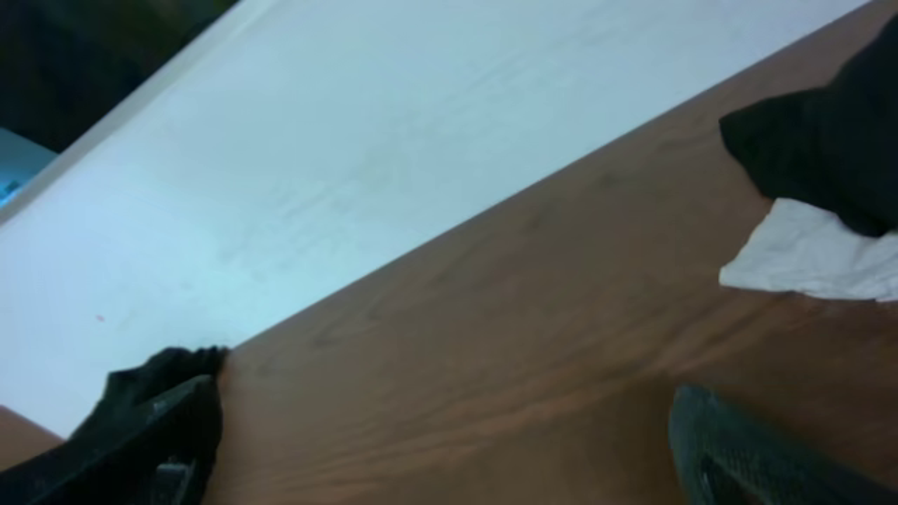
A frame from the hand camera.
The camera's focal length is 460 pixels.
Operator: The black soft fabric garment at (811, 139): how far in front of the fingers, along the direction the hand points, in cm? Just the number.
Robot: 25.7
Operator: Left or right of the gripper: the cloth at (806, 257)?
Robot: right
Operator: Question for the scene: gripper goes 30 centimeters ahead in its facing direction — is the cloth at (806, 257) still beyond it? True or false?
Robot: False
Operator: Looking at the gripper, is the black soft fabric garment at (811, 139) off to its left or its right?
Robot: right
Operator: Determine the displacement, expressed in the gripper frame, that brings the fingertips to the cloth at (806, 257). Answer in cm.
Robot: right: 24.6; down: 6.1; forward: 20.9
